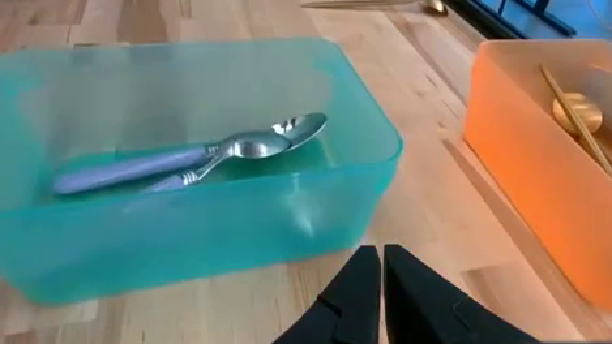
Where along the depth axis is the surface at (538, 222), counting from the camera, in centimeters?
About 23.4cm from the camera.
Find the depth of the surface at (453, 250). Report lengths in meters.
The surface at (453, 250) sits about 0.233m away.
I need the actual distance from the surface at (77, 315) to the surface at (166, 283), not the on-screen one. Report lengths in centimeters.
roughly 3.9cm
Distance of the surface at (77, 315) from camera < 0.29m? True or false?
true
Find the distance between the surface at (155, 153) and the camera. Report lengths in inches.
That's 11.1in.
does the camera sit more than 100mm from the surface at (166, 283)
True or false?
true
